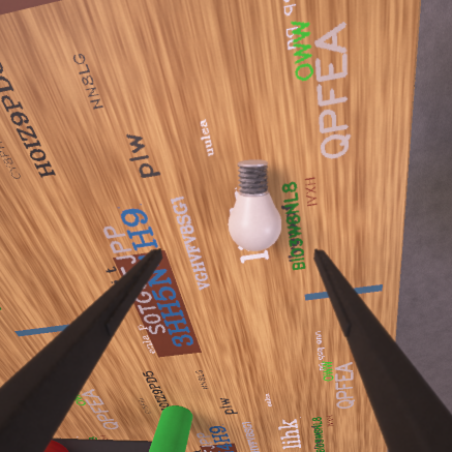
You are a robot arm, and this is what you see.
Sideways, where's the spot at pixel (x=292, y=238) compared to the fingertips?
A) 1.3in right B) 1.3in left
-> A
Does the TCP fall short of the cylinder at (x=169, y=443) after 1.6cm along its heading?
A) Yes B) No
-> A
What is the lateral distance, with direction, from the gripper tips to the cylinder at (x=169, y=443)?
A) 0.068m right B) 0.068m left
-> B
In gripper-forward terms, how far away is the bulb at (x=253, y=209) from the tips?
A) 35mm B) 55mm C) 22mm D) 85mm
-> A
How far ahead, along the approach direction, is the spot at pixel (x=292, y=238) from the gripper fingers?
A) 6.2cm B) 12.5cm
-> A
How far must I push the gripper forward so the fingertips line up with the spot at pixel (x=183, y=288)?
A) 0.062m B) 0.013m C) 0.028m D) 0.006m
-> A
